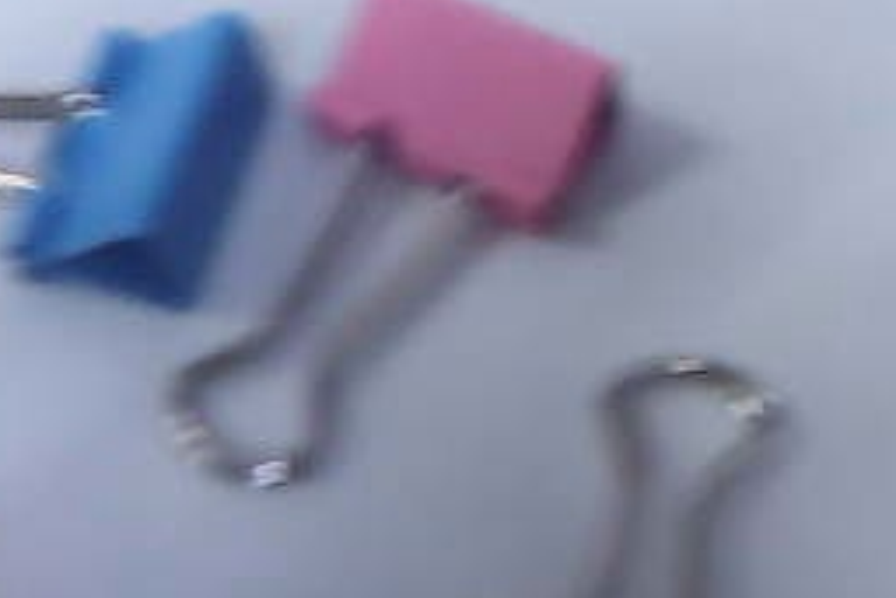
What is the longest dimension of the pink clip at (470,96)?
1 inch
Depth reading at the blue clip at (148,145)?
5 inches
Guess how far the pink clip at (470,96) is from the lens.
6 inches
